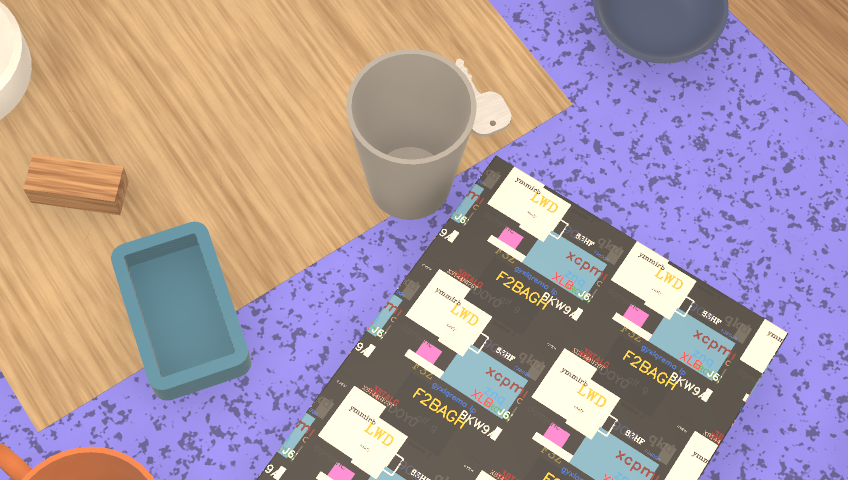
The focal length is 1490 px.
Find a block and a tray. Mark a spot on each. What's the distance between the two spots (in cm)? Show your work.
Block: pixel (76, 184), depth ≈ 89.8 cm
Tray: pixel (180, 311), depth ≈ 88.5 cm
Gap in the image plane ≈ 10.0 cm
Depth gap = 89.8 − 88.5 = 1.3 cm
Total distance = √(gap in the image plane² + depth gap²) = √(10.0² + 1.3²) = 10.1 cm
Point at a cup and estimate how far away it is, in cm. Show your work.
Position in the image: (410, 125)
Opposite edges: (357, 150), (475, 113)
Size in pixels = √((475 − 357)² + (150 − 113)²) = 124 px
Real size ≈ 6.9 cm
Depth = focal length × real size / size in pixels = 1490 × 6.9 / 124 = 82.9 cm
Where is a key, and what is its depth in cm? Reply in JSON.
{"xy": [487, 109], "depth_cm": 94.2}
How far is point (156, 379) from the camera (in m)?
0.850
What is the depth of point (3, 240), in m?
0.905
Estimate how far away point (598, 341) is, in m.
0.828
